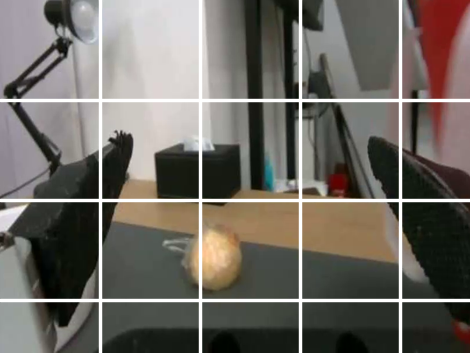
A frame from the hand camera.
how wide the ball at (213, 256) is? About 8.5 centimetres
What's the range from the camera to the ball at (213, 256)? About 40.1 centimetres
